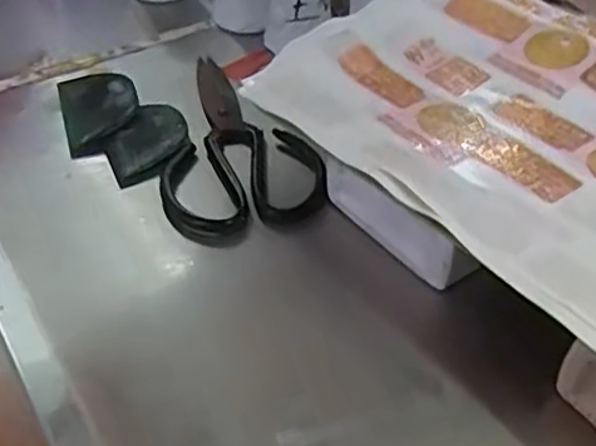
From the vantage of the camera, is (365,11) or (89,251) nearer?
(89,251)

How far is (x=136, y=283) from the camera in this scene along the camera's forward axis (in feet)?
1.511

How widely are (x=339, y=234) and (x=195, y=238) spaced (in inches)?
3.50

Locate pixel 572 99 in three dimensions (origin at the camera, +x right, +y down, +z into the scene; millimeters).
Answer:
(172, -77, 472)

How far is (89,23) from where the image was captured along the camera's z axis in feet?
2.228

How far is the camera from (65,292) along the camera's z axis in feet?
1.514

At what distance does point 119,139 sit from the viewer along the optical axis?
52.3cm

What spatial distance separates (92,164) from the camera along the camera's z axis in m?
0.513

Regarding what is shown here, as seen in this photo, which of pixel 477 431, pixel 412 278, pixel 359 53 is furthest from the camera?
pixel 359 53

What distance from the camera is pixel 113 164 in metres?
0.511

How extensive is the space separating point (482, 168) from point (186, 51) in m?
0.306

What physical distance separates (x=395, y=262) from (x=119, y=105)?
237 mm

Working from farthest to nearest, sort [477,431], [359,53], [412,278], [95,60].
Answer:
1. [95,60]
2. [359,53]
3. [412,278]
4. [477,431]

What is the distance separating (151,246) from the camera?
0.464 meters

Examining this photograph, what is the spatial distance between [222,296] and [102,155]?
0.136 metres

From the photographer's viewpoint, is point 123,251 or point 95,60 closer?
point 123,251

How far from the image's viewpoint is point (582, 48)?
0.490 m

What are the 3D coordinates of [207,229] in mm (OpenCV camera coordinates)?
(-56, 4, 466)

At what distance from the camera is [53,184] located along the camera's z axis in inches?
19.85

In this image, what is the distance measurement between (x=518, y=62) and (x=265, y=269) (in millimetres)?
216

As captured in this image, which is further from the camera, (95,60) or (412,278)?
(95,60)

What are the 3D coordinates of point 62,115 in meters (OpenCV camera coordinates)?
(-0.167, -0.076, 0.537)

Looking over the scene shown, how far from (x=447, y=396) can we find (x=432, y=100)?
0.625ft
